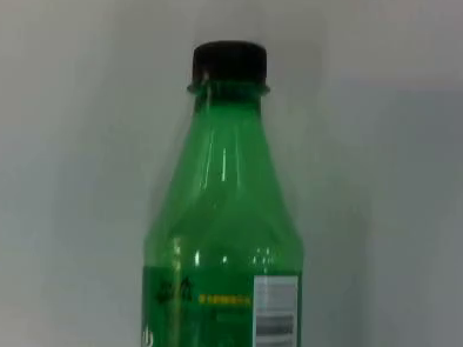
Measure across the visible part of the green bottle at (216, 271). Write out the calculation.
Real size ≈ 6.0 cm
Opposite edges: (145, 270), (301, 273)
Size in the image = √((301 − 145)² + (273 − 270)²) = 156 px
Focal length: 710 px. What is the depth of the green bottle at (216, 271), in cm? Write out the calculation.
Distance = focal length × real size / size in the image = 710 × 6.0 / 156 = 27.3 cm
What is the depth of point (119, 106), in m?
0.325
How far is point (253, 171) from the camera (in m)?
0.279
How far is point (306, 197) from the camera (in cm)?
31.6
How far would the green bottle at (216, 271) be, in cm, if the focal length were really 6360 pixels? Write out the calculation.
Distance = focal length × real size / size in the image = 6360 × 6.0 / 156 = 244.6 cm
